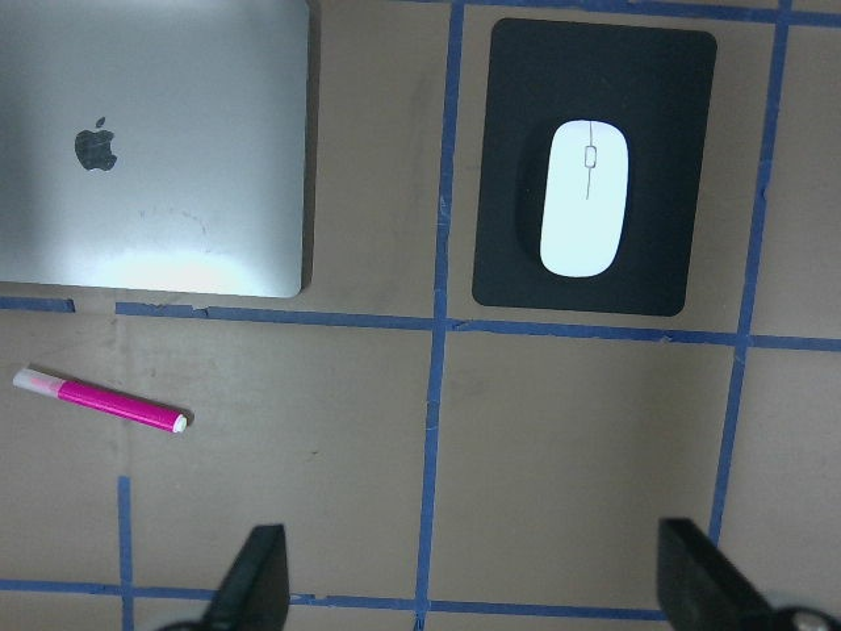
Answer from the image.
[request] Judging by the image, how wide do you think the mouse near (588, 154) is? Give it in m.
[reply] Around 0.057 m, I'd say.
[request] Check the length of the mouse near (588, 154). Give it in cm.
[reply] About 11.3 cm, I think.
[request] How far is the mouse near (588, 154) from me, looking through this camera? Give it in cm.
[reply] The camera is 43.6 cm from the mouse near (588, 154).
